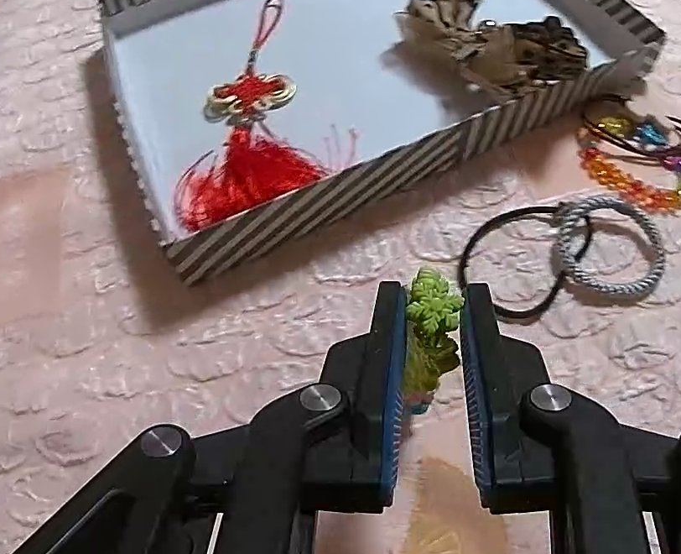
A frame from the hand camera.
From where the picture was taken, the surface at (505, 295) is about 226 mm away.
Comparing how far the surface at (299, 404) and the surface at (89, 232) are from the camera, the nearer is the surface at (299, 404).
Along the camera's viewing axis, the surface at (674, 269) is 227 mm out.
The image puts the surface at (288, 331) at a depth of 223 mm.
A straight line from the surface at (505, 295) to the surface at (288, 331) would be 98 mm long.
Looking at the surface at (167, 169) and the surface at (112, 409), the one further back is the surface at (167, 169).
